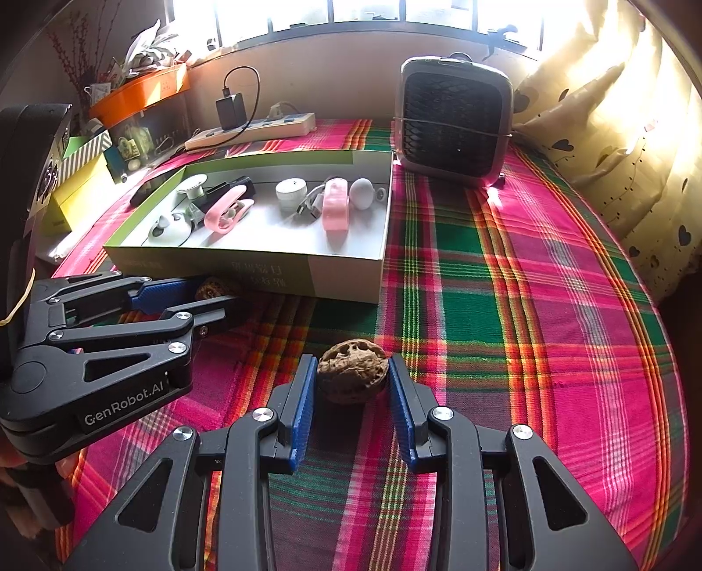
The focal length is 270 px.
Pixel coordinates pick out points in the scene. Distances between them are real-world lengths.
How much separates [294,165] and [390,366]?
0.216 meters

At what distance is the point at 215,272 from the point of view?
156 mm

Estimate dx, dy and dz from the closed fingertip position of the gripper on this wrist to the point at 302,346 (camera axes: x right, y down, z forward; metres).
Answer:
(-0.026, -0.009, 0.012)

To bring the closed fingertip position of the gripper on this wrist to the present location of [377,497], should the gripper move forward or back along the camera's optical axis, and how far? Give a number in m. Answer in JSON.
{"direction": "back", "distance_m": 0.038}

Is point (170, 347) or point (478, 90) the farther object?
point (478, 90)

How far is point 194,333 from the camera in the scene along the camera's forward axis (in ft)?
0.356

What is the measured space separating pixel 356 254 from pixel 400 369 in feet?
0.325

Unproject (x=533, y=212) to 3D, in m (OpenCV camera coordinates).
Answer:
(0.191, -0.085, 0.224)

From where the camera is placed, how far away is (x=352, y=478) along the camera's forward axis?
0.098m

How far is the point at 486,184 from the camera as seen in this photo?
23.6 cm

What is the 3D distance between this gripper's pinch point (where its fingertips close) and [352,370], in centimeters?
2.7

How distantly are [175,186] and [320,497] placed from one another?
31.8 centimetres

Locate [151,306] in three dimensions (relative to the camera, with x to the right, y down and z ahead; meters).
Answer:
(-0.113, 0.007, 0.125)

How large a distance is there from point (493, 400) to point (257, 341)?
0.130m

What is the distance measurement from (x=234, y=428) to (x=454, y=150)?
270 mm

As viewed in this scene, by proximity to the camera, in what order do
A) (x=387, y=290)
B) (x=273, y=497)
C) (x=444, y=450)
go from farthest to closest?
(x=387, y=290) > (x=273, y=497) > (x=444, y=450)

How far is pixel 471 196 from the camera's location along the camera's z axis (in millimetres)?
233

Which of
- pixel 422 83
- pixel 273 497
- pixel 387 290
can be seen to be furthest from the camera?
pixel 422 83

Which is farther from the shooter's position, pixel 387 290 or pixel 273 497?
pixel 387 290

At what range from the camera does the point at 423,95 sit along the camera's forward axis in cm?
19.5

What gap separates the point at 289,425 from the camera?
0.241 ft

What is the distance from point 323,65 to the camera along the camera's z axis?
39.7cm

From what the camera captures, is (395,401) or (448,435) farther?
(395,401)

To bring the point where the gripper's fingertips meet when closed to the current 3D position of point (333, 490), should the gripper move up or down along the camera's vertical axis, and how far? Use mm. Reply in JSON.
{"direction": "down", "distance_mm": 48}

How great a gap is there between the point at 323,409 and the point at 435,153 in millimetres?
243

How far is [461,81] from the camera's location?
170mm

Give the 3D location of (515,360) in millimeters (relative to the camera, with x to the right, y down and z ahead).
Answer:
(93, 36, 128)
